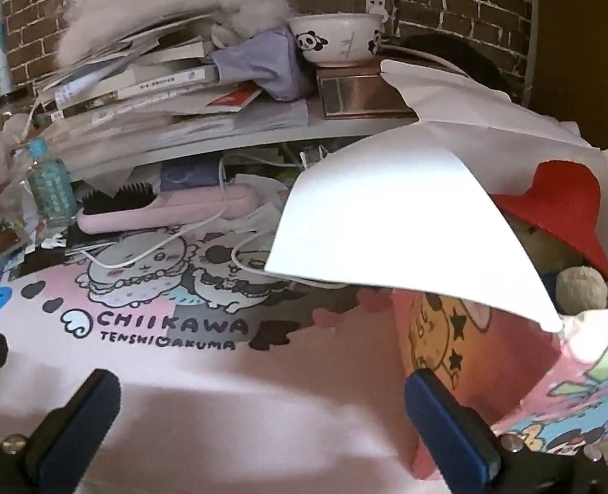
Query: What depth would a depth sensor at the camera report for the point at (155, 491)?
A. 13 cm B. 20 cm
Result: A
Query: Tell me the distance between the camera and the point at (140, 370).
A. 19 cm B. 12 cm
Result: A
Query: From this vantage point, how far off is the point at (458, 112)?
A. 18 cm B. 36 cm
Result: A
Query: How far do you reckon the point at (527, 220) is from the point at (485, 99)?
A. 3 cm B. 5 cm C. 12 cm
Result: C
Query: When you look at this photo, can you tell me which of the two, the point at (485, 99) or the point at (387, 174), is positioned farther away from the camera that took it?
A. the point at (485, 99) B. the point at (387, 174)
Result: A
